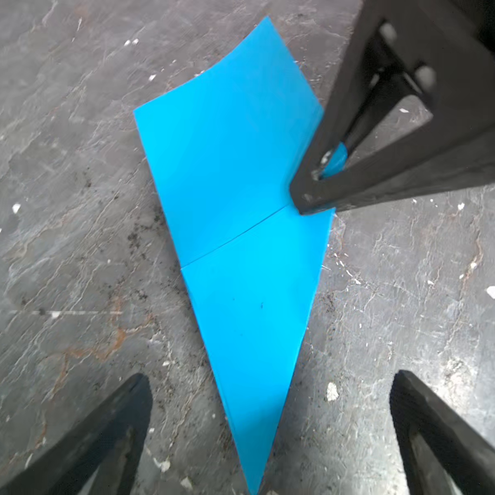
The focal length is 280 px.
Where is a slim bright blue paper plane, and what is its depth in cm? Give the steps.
Pixel: (227, 133)
Edges: (184, 279), (328, 235)
Size in pixels = √((328 − 184)² + (279 − 235)²) = 151 px
True size ≈ 7.5 cm
Depth = focal length × true size ÷ size in pixels = 280 × 7.5 ÷ 151 = 13.9 cm
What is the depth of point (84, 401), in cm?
13.5
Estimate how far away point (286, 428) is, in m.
0.133
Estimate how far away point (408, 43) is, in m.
0.081
